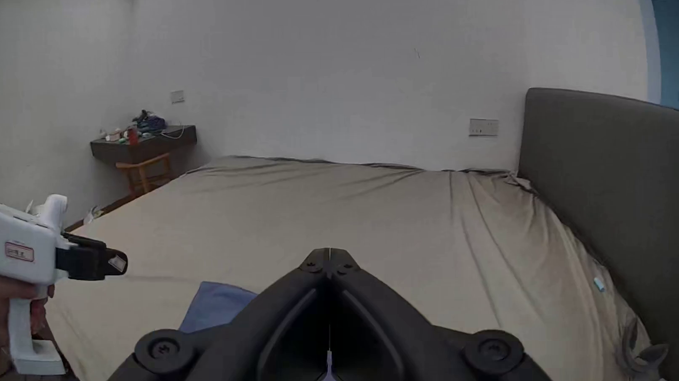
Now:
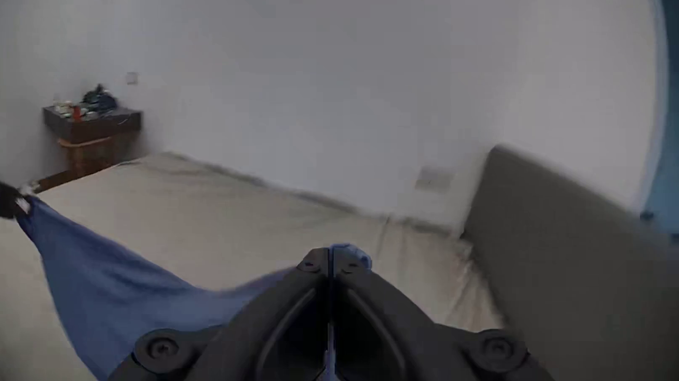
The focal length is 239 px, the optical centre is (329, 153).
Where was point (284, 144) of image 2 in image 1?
[343, 122]
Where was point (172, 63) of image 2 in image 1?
[217, 73]
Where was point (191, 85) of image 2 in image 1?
[241, 89]
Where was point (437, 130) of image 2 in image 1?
[477, 82]
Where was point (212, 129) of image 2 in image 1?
[271, 124]
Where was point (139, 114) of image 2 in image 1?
[193, 127]
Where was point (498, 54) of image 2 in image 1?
[511, 6]
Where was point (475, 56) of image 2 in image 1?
[493, 11]
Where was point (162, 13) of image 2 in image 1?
[194, 31]
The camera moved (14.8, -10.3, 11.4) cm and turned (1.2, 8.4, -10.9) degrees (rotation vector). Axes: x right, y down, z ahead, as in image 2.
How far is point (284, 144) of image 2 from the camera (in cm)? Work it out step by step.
Match in image 1: (343, 122)
Lens distortion: small
Corrected for the turn = (343, 122) rotated by (-1.2, -8.4, 10.9) degrees = (313, 127)
Parallax in x = 313 − 284 = 29 px
Pixels from centre = 313 − 329 = -16 px
Depth = (focal length × move right − pixels from centre × move ahead) / parallax = (239 × 14.8 − (-16) × 11.4) / 29 = (3537.2 − (-182.4)) / 29 = 3719.6 / 29 = 128.3 cm
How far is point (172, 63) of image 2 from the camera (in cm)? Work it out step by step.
Match in image 1: (217, 73)
Lens distortion: too large to triangulate
Estimated depth ≈ 130.0 cm
